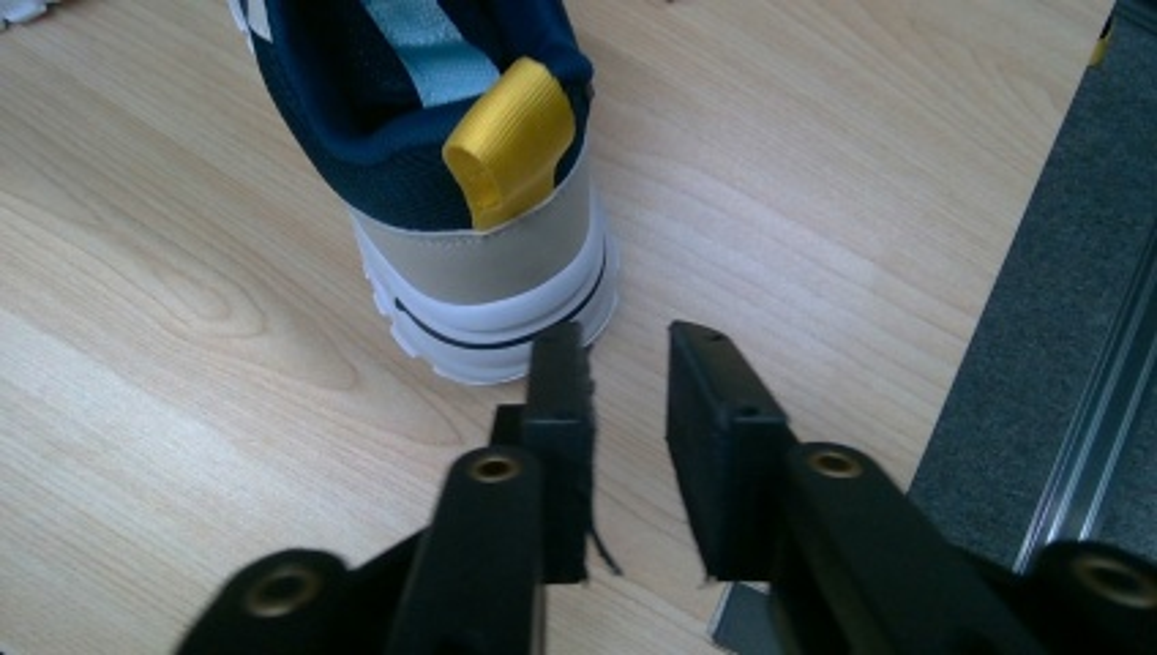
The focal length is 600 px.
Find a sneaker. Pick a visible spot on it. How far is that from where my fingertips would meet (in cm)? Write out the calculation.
Where the fingertips would meet: pixel (624, 361), depth ≈ 11.2 cm
Sneaker: pixel (451, 137), depth ≈ 9.6 cm
Ahead = object depth − fingertip depth = 9.6 − 11.2 = -1.6 cm
Right of the fingertips ≈ -2.9 cm
Down from the fingertips ≈ -3.7 cm
Straight-line distance = √(ahead² + right² + down²) = √((-1.6)² + (-2.9)² + (-3.7)²) = 5.0 cm
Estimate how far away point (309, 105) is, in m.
0.131
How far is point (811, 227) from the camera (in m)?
0.221
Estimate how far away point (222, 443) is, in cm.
19.2
